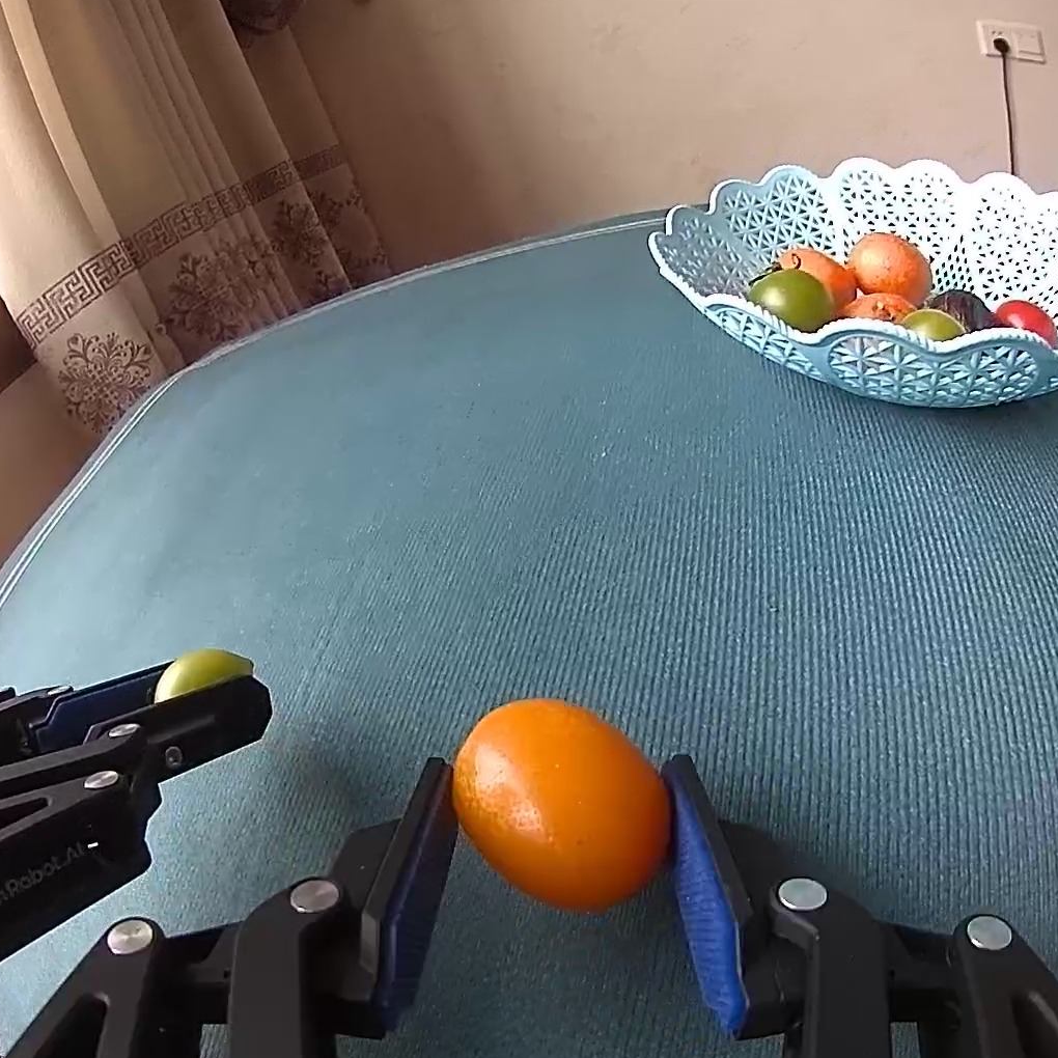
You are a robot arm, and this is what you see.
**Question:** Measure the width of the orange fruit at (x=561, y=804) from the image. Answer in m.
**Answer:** Approx. 0.042 m.

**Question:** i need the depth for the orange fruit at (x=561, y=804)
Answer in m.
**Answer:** Approx. 0.101 m.

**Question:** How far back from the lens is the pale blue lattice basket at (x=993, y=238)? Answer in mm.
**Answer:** Approx. 225 mm.

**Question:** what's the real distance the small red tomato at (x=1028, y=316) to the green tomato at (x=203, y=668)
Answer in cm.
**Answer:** Approx. 31.2 cm.

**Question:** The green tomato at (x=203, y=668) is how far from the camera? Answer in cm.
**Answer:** Approx. 15.7 cm.

